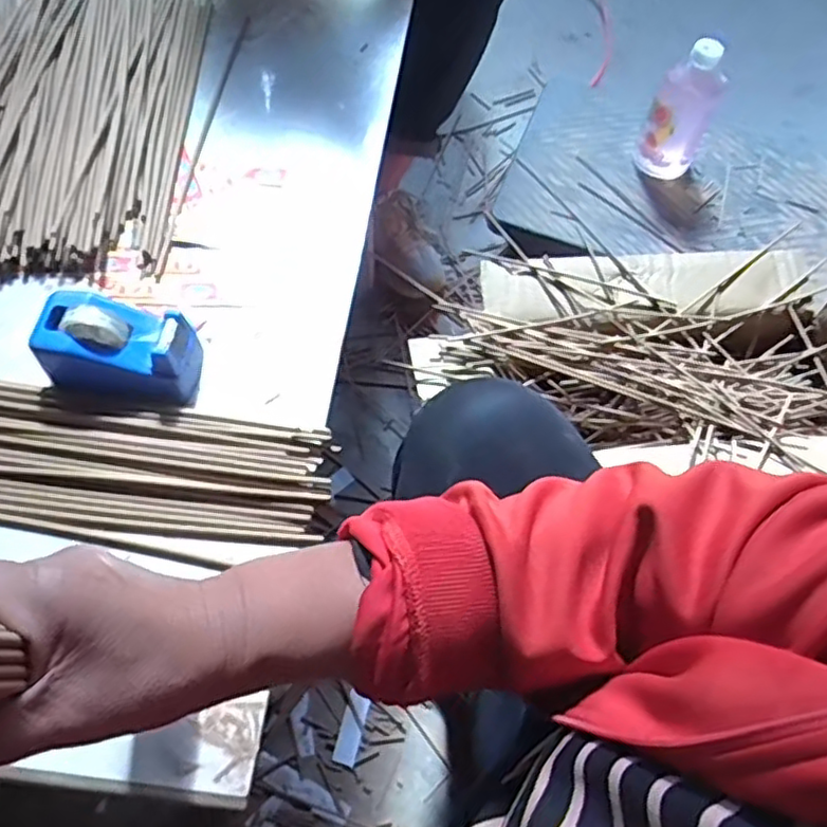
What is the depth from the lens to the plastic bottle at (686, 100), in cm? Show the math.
Edges: (714, 38), (651, 177)
True size parallel to the image plane ≈ 23.3 cm
Size in pixels = sqrt((714 - 651)^2 + (177 - 38)^2) = 153 px
Focal length ≈ 700 px
Depth = focal length * true size / size in pixels = 700 * 23.3 / 153 = 106.6 cm
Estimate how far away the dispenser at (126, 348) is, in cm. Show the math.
Edges: (31, 332), (203, 362)
True size parallel to the image plane ≈ 12.1 cm
Size in pixels = sqrt((203 - 31)^2 + (362 - 332)^2) = 175 px
Depth = focal length * true size / size in pixels = 700 * 12.1 / 175 = 48.4 cm
